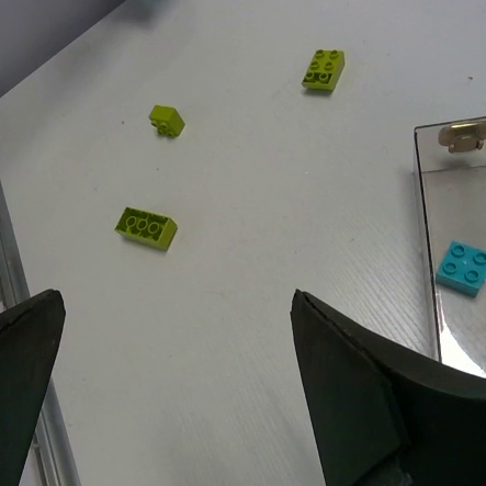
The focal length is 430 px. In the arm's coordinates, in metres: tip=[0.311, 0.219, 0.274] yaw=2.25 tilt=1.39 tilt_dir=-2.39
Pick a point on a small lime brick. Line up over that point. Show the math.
Small lime brick: pixel (165, 117)
Going straight down, the gripper lands at: (300, 405)
Gap right in the image ≈ -0.119 m
Gap up in the image ≈ 0.331 m
Image right, in the arm's axes = (cos(yaw), sin(yaw)) = (cos(2.25), sin(2.25)) = (-0.628, 0.778)
Image up, in the arm's axes = (-sin(yaw), cos(yaw)) = (-0.778, -0.628)
Move = gap right · image right + gap up · image up = -0.119 · (-0.628, 0.778) + 0.331 · (-0.778, -0.628) = (-0.183, -0.300) m
New position = tip + move = (0.311, 0.219) + (-0.183, -0.300) = (0.128, -0.081) m
Length of the move = √((-0.183)² + (-0.300)²) = 0.351 m
Lined up before the move (within 0.02 m)? 0.351 ≥ 0.02, so no
